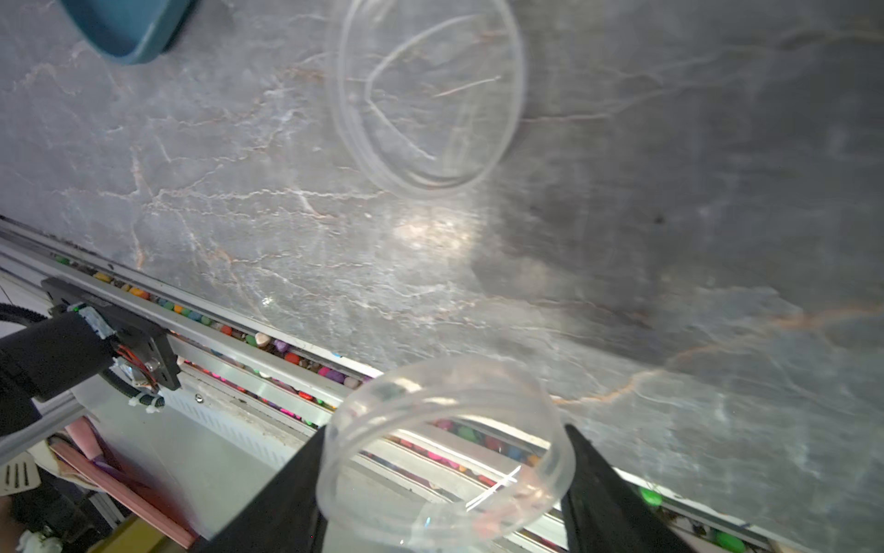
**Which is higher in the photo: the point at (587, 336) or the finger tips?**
The point at (587, 336)

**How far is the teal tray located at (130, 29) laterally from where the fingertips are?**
Left 15.0 centimetres

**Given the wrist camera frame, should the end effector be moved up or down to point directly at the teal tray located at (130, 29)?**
Up

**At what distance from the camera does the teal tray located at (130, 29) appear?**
14.6 centimetres

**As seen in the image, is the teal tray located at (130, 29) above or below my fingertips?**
Above

